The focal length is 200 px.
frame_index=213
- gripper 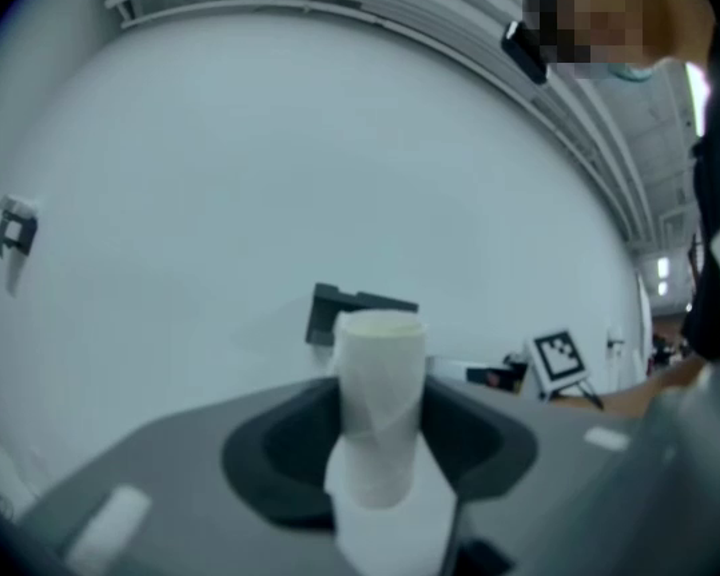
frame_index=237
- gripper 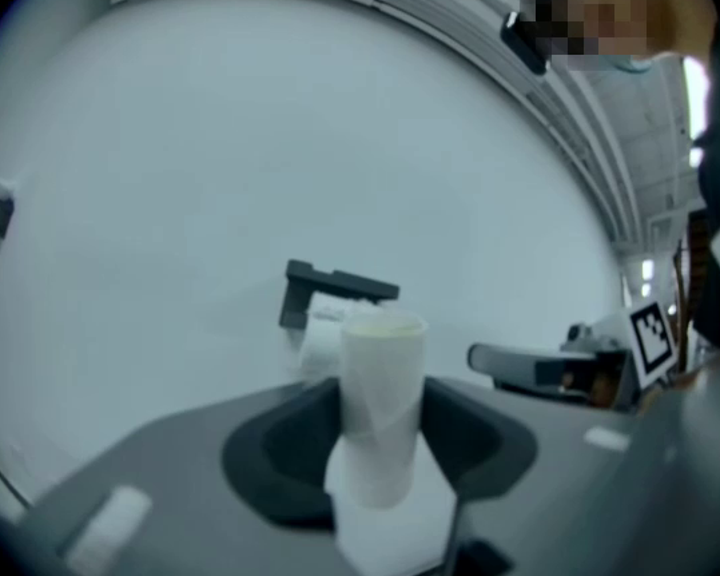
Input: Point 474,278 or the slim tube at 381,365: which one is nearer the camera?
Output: the slim tube at 381,365
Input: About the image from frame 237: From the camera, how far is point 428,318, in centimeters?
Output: roughly 41.3 cm
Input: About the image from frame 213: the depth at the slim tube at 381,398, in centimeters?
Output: roughly 7.2 cm
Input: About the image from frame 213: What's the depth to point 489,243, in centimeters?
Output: roughly 49.7 cm
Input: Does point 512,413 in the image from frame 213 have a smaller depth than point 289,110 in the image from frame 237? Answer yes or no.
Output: yes
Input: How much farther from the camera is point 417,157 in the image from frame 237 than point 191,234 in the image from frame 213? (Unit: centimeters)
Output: 13.1 cm
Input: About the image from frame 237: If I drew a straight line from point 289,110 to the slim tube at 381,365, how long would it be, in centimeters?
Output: roughly 56.1 cm
